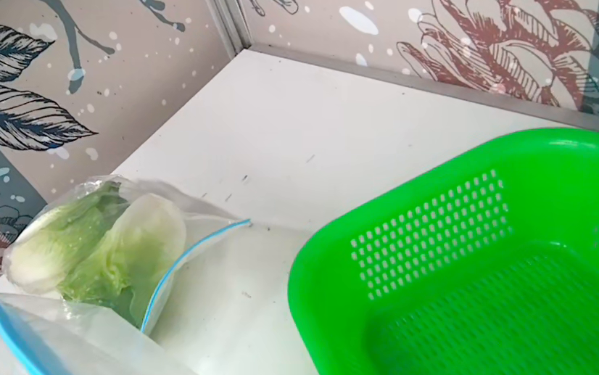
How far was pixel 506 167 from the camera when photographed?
463 mm

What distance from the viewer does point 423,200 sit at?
1.496 feet

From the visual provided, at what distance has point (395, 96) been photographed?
0.693 m

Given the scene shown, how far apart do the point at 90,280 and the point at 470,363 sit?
0.350m

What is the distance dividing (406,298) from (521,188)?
0.419 ft

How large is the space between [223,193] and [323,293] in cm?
26.4

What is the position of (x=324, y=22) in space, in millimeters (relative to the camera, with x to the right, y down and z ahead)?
(29, -237, 793)

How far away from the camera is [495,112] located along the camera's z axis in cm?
62.7

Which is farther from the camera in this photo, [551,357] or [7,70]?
[7,70]

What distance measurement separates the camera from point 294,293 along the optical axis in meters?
0.416

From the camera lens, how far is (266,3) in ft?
2.787

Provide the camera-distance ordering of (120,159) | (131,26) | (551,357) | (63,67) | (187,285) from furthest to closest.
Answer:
(120,159) > (131,26) > (63,67) > (187,285) > (551,357)

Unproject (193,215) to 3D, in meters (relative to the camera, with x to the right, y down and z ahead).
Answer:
(-0.146, 0.035, 0.649)

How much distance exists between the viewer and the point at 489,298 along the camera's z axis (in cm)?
47.9

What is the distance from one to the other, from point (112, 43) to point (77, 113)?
4.90 inches

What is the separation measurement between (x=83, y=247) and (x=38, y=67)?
0.316 metres

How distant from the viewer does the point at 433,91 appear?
0.701 meters

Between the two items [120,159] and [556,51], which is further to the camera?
[120,159]

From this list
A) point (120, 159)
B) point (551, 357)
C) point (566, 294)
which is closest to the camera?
point (551, 357)

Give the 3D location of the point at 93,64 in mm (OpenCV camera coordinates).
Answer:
(-341, -192, 758)

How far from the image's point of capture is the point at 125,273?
0.474 m

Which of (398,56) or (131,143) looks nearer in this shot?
(398,56)

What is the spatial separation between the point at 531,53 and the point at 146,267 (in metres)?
0.475
